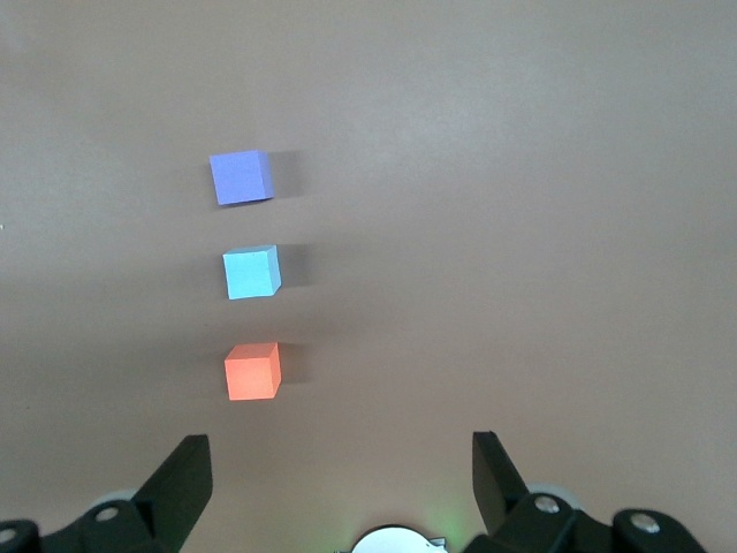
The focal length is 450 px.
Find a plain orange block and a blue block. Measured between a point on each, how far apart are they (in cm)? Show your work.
Plain orange block: at (251, 363), depth ≈ 60.5 cm
Blue block: at (251, 267), depth ≈ 56.9 cm
Gap in the image plane ≈ 13.0 cm
Depth gap = 60.5 - 56.9 = 3.6 cm
Distance = √(gap in the image plane² + depth gap²) = √(13.0² + 3.6²) = 13.5 cm
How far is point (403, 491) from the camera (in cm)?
72.7
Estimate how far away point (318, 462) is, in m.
0.71
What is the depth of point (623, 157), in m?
0.61
